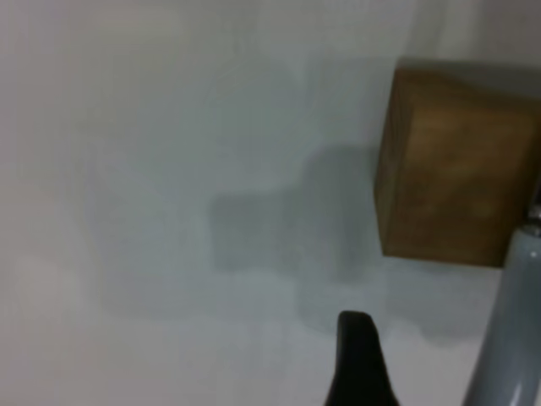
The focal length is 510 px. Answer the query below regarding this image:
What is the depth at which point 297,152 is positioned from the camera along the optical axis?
144 millimetres

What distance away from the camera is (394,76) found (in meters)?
0.13

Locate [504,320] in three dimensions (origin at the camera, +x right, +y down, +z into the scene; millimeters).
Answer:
(49, 23, 106)

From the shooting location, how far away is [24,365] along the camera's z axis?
0.635 feet

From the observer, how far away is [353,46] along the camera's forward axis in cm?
13.1

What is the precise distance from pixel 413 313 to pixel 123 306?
0.10 m

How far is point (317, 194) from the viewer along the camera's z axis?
0.15 metres

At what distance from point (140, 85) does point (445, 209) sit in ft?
0.28

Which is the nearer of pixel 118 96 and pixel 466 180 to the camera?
pixel 466 180

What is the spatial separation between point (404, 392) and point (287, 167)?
91mm

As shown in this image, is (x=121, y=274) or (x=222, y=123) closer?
(x=222, y=123)

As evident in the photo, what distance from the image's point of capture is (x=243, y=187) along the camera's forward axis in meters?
0.15

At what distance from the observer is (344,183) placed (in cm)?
14.7

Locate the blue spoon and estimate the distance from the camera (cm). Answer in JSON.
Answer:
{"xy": [511, 330], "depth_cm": 10.5}

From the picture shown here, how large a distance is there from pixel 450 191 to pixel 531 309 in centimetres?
2.8

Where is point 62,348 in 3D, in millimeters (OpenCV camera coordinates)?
(-74, 51, 187)

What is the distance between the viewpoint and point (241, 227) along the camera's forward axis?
6.18 inches

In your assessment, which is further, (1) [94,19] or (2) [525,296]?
(1) [94,19]
